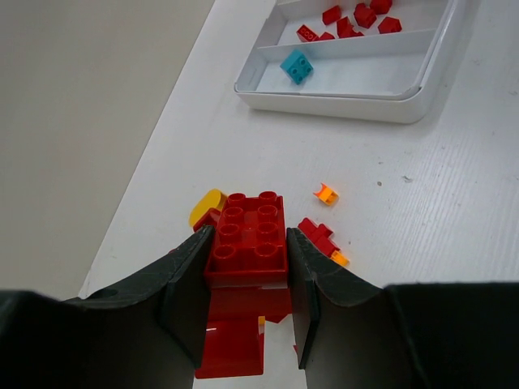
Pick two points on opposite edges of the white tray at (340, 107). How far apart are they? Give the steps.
Actual size ≈ 27.4 cm
Opposite edges: (245, 61), (450, 61)
Apparent size = 450 - 245 = 205 px
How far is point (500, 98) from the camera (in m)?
0.296
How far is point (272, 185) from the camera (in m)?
0.420
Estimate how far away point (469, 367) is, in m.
0.029
